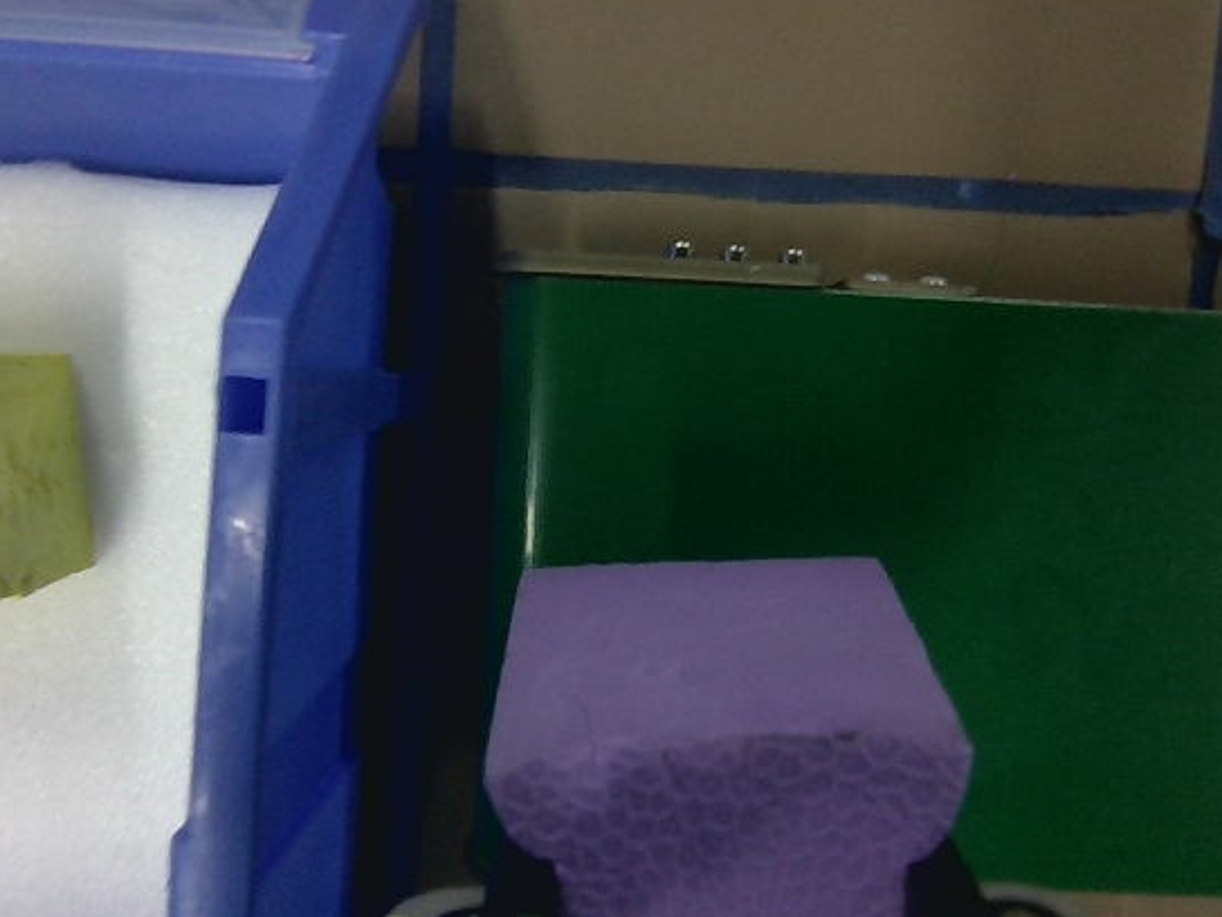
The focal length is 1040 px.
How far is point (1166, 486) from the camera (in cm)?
23.5
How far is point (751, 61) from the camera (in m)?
0.290
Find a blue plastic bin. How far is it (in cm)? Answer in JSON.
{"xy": [223, 77], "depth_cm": 24.6}
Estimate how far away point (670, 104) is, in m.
0.291
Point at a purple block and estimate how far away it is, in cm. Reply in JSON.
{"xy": [731, 754], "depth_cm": 13.0}
